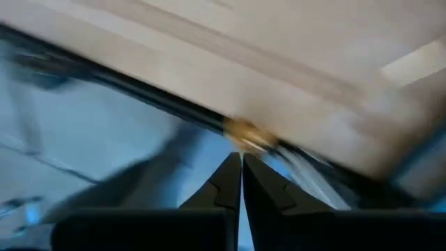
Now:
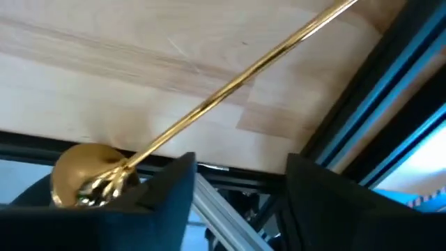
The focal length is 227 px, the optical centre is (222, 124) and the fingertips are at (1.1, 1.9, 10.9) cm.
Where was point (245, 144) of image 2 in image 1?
[348, 140]
